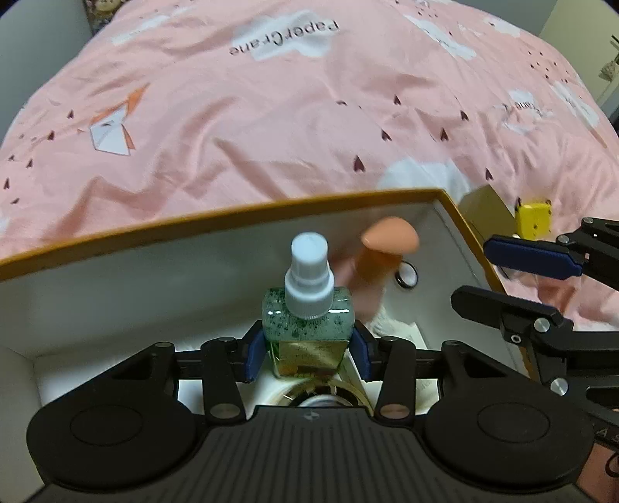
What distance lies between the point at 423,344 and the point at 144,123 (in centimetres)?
35.0

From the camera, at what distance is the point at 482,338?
0.165 m

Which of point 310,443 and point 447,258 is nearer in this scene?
point 310,443

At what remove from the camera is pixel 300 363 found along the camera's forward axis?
0.153m

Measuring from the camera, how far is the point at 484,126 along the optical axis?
269mm

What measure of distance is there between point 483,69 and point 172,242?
65.6 centimetres

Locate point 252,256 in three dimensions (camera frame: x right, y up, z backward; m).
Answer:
(-0.028, 0.001, -0.137)

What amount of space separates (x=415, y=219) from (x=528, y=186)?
21.1 centimetres

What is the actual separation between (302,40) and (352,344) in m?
0.421

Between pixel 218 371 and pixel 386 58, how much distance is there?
421 millimetres

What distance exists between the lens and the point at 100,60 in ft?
0.952

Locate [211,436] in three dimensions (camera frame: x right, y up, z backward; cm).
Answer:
(-2.0, -3.7, -4.9)

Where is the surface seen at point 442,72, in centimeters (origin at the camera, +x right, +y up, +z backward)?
(21.0, 29.5, -35.7)

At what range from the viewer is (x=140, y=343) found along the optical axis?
16.2 cm

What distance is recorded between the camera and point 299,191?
8.95 inches

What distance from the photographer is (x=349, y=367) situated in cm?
18.6

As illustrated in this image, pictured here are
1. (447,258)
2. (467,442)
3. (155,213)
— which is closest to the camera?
(467,442)

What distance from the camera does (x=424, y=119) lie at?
0.280m

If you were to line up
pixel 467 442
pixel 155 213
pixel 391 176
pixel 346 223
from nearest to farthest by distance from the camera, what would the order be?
pixel 467 442
pixel 346 223
pixel 155 213
pixel 391 176

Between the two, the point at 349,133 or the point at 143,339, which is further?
the point at 349,133

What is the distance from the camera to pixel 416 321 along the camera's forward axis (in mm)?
216

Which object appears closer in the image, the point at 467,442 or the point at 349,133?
the point at 467,442

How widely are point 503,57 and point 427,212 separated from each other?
0.743m
